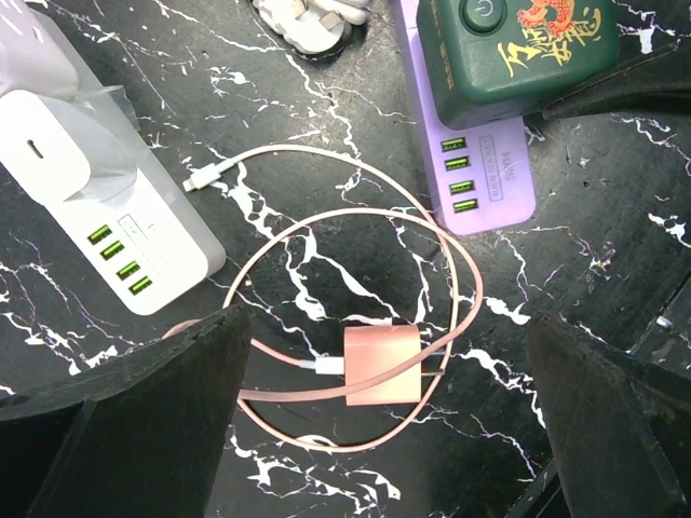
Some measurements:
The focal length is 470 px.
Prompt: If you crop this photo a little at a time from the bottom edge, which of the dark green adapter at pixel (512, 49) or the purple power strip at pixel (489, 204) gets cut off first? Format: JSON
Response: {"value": "the purple power strip"}

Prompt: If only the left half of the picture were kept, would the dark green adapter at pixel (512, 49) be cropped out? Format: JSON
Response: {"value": "yes"}

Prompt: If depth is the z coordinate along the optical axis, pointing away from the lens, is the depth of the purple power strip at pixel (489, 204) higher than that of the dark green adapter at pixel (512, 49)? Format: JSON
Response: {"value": "yes"}

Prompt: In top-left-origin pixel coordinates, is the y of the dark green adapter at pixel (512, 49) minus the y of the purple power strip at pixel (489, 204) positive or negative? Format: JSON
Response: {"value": "negative"}

